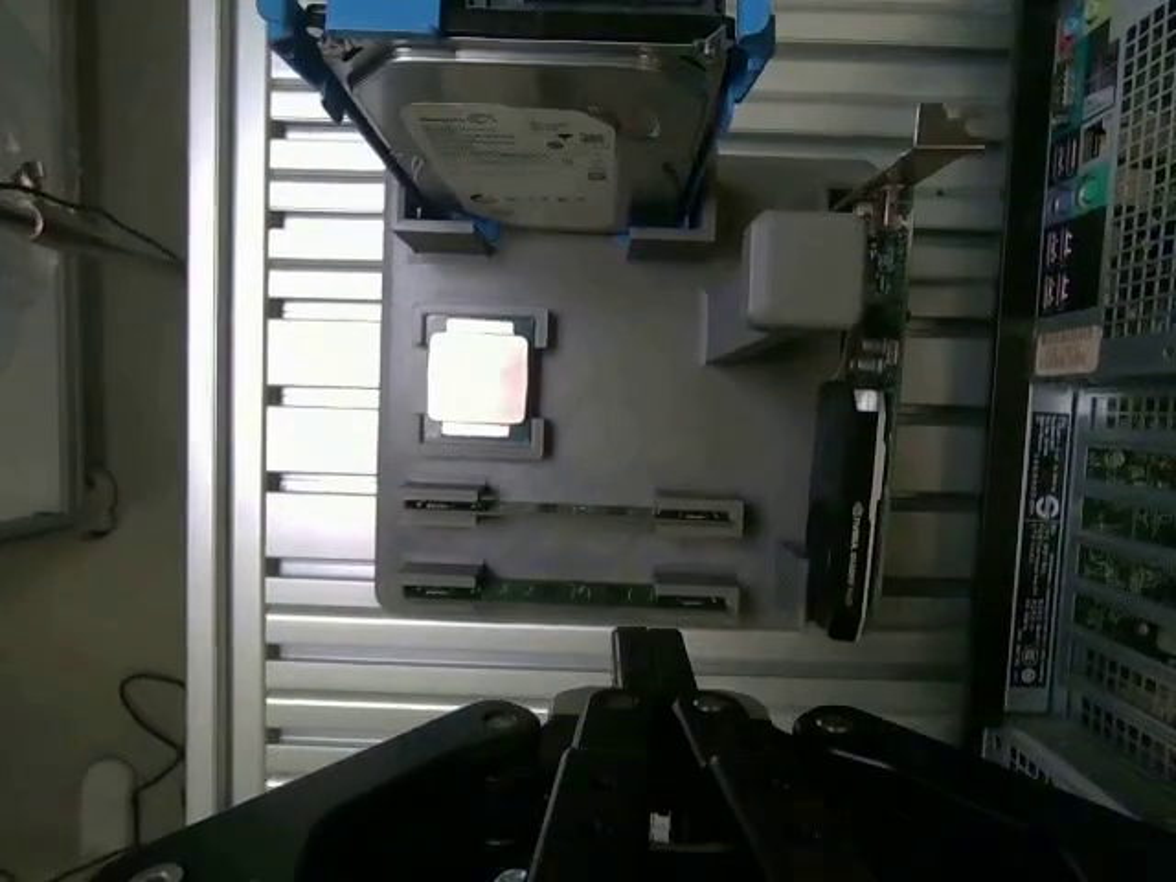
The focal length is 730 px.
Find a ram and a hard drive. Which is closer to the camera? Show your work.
Ram: pixel (568, 592), depth ≈ 32.4 cm
Hard drive: pixel (531, 131), depth ≈ 20.9 cm
Compare the depths: 20.9 < 32.4
Closer: hard drive
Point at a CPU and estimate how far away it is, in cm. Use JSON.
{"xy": [480, 377], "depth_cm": 30.6}
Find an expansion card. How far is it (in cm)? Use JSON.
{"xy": [857, 460], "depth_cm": 24.7}
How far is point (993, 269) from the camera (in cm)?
32.0
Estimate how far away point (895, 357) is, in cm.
24.0
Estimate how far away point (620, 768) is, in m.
0.088
